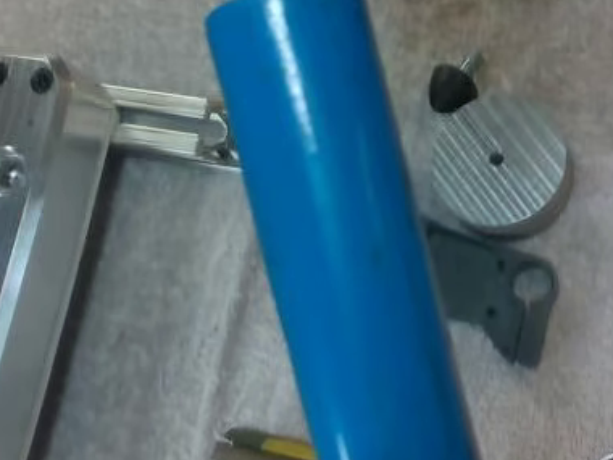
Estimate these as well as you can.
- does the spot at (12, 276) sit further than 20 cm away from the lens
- Yes
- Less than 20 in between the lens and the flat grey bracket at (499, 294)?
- Yes
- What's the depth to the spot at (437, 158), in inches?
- 13.7 in
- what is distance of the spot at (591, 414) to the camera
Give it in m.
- 0.335 m
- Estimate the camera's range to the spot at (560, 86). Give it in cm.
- 36.1 cm
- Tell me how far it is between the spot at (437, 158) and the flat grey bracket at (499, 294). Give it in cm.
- 5.3 cm
